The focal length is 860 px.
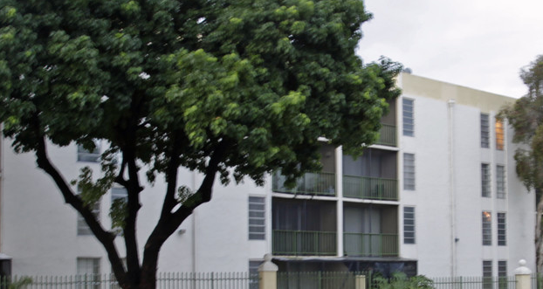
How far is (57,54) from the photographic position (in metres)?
17.0

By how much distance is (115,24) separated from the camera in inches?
730

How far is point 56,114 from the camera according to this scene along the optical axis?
679 inches

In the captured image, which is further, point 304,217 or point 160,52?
point 304,217

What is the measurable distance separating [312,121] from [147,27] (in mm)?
4099

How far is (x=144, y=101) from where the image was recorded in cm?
1912

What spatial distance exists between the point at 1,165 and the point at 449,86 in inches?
835

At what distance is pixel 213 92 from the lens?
16.6 metres

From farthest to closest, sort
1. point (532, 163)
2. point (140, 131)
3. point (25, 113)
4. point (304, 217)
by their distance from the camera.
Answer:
point (532, 163), point (304, 217), point (140, 131), point (25, 113)

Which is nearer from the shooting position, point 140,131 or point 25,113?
point 25,113

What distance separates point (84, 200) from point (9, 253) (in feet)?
20.5

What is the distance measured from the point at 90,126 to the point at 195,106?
2451 millimetres

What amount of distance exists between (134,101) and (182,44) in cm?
167

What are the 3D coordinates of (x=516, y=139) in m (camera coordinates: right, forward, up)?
(11.29, 39.72, 0.23)

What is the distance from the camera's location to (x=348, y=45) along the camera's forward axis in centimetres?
1971

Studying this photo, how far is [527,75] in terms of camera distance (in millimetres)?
39404

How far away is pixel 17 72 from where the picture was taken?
16.7 m

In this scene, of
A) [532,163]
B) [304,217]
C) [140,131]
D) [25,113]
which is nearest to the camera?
[25,113]

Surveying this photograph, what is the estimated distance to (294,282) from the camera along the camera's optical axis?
3256cm

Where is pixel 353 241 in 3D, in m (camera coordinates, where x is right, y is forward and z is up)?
(3.38, 35.16, -3.98)

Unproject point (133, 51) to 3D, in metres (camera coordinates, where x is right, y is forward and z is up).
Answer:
(-2.85, 17.77, 1.90)

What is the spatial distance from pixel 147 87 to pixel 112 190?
440 inches

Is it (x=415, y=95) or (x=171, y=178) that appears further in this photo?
(x=415, y=95)
